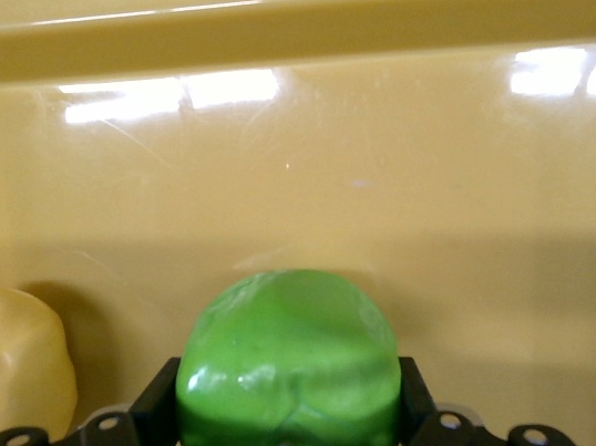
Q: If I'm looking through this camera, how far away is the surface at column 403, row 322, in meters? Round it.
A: 0.18 m.
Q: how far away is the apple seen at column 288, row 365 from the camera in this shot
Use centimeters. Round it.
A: 12 cm.
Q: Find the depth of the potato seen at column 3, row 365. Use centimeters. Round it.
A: 15 cm.
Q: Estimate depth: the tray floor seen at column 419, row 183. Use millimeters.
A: 168 mm.
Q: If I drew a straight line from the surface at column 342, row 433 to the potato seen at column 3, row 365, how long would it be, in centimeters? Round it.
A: 12 cm.
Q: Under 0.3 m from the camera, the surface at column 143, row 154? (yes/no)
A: Yes.
